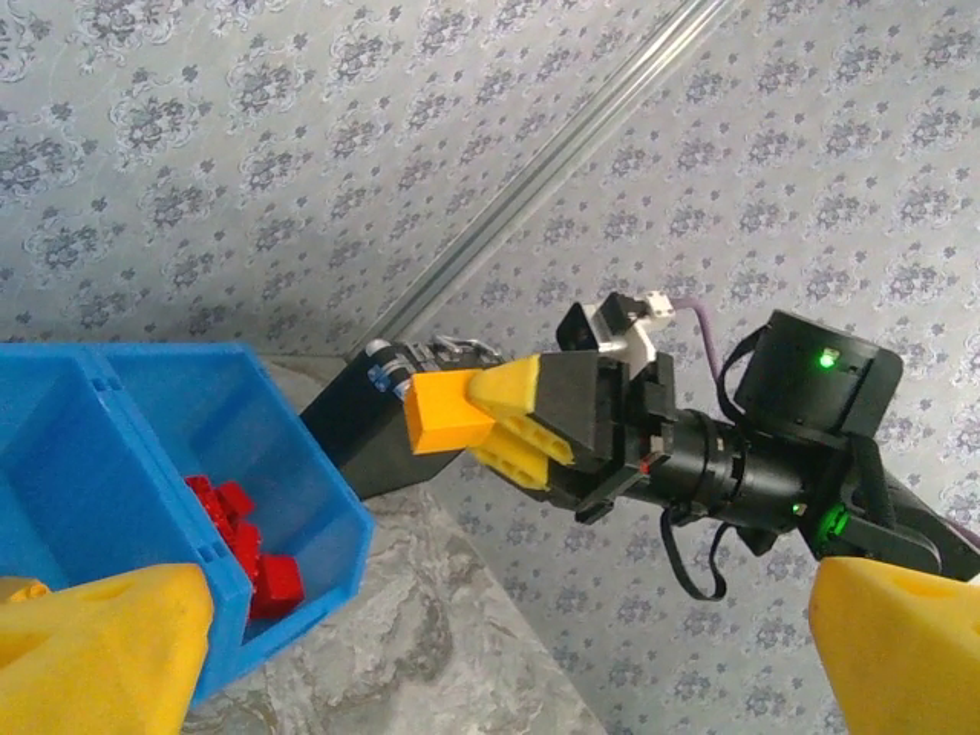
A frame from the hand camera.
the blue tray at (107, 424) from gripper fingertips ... 37.9 cm.
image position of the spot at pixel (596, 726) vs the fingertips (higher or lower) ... Lower.
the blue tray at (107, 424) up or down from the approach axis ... Down.
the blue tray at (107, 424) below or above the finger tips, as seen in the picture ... Above.
